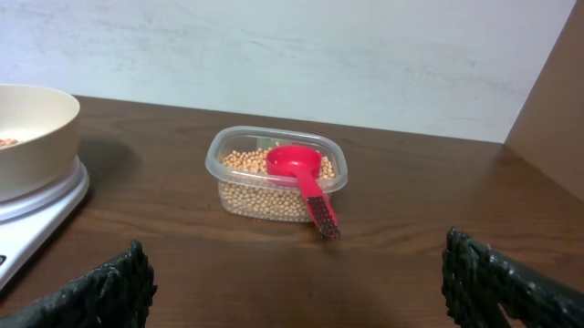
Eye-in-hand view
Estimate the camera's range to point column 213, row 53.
About 0.537 meters.
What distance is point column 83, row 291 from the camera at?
About 0.069 meters.
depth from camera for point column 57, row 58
About 0.532 meters.
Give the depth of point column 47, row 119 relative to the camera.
About 0.340 meters.
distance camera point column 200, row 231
About 0.321 meters.
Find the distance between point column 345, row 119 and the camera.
About 0.616 meters.
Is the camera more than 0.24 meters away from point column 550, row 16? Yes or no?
Yes.
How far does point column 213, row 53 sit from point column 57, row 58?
About 0.283 meters.
